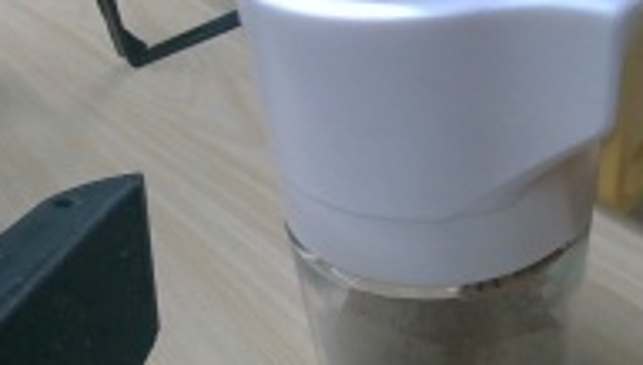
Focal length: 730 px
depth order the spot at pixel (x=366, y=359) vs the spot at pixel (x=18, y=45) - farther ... The spot at pixel (x=18, y=45)
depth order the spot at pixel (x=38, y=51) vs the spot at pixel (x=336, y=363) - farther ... The spot at pixel (x=38, y=51)
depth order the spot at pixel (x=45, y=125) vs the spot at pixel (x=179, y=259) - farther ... The spot at pixel (x=45, y=125)
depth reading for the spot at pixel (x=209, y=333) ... 247 millimeters
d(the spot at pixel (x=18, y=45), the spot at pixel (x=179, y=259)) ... 253 millimeters
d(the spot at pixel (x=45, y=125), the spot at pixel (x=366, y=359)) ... 275 millimeters
